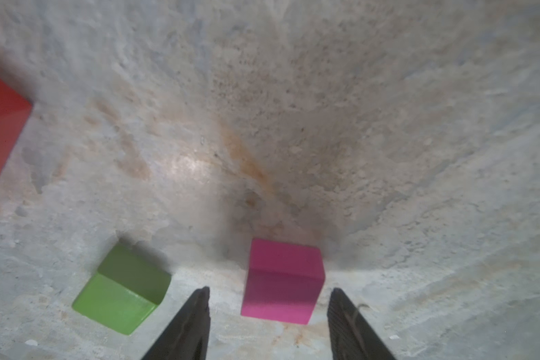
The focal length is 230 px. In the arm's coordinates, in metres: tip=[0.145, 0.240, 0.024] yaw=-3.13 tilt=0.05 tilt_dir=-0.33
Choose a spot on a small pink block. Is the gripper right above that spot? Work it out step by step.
Small pink block: pixel (283, 281)
Going straight down, the gripper lands at: (269, 295)
Gap right in the picture ≈ 0.005 m
Gap up in the picture ≈ 0.007 m
Picture right, in the arm's axes = (cos(yaw), sin(yaw)) = (cos(-3.13), sin(-3.13)) = (-1.000, -0.012)
Picture up, in the arm's axes = (-sin(yaw), cos(yaw)) = (0.012, -1.000)
Move = gap right × picture right + gap up × picture up = 0.005 × (-1.000, -0.012) + 0.007 × (0.012, -1.000) = (-0.005, -0.007) m
Target = tip + move = (0.145, 0.240) + (-0.005, -0.007) = (0.140, 0.233) m
Length of the move = √((-0.005)² + (-0.007)²) = 0.009 m
Lined up (within 0.02 m)? 0.009 < 0.02, so yes
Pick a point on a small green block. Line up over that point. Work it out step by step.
Small green block: pixel (123, 290)
Going straight down, the gripper lands at: (269, 295)
Gap right in the picture ≈ -0.062 m
Gap up in the picture ≈ -0.001 m
Picture right, in the arm's axes = (cos(yaw), sin(yaw)) = (cos(-3.13), sin(-3.13)) = (-1.000, -0.012)
Picture up, in the arm's axes = (-sin(yaw), cos(yaw)) = (0.012, -1.000)
Move = gap right × picture right + gap up × picture up = -0.062 × (-1.000, -0.012) + (-0.001) × (0.012, -1.000) = (0.062, 0.002) m
Target = tip + move = (0.145, 0.240) + (0.062, 0.002) = (0.207, 0.242) m
Length of the move = √(0.062² + 0.002²) = 0.062 m
Already lined up (within 0.02 m)? 0.062 ≥ 0.02, so no
